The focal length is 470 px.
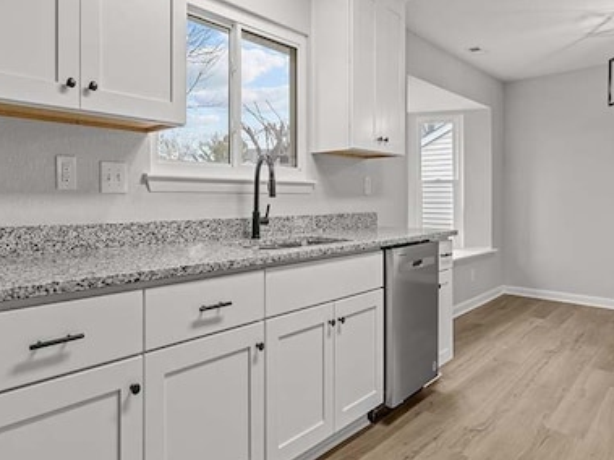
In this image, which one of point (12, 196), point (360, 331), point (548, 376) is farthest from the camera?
point (548, 376)

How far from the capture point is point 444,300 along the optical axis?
124 inches

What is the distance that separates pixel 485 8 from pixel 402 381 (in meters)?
2.72

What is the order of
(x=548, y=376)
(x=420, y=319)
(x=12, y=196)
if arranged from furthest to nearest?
(x=548, y=376) > (x=420, y=319) > (x=12, y=196)

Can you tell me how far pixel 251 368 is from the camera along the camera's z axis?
1722 millimetres

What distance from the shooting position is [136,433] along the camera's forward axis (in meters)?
1.35

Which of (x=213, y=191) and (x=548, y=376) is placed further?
(x=548, y=376)

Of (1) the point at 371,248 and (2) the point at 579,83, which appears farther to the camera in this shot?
(2) the point at 579,83

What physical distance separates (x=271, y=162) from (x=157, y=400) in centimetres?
136

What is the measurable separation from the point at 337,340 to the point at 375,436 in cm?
60

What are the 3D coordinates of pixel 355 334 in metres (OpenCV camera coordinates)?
(0.22, 0.48, 2.29)

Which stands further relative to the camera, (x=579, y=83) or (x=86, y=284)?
(x=579, y=83)

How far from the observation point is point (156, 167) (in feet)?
6.83

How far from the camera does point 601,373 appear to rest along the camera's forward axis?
134 inches

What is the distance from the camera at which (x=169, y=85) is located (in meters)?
1.75

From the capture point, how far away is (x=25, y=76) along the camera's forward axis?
4.46ft

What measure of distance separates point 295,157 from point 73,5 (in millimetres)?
1632

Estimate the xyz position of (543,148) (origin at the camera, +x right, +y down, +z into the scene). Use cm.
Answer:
(266, -95, 564)

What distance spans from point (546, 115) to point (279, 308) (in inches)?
195

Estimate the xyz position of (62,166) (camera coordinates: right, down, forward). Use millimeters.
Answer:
(-936, -245, 1716)

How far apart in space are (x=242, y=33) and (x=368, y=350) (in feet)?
5.94

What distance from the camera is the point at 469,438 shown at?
2.45 m

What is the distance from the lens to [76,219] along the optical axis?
1.77 metres
